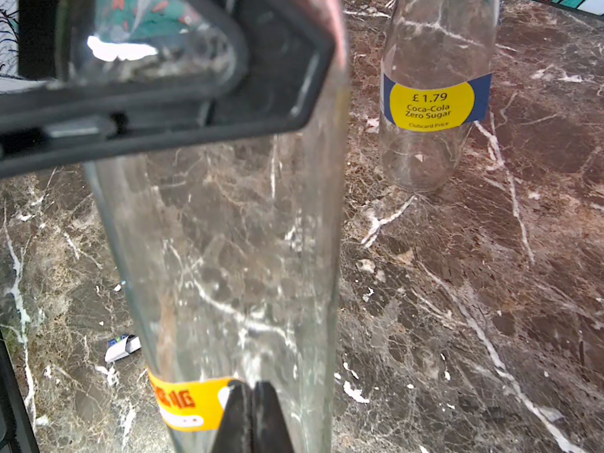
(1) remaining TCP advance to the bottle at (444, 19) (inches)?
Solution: 7.3 in
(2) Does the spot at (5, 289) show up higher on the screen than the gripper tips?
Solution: Yes
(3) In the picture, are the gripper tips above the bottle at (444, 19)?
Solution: No
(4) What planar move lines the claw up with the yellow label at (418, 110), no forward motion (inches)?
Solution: Right 4.9 in / up 0.6 in
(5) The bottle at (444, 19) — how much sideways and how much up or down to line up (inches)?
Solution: Right 4.7 in / up 2.9 in
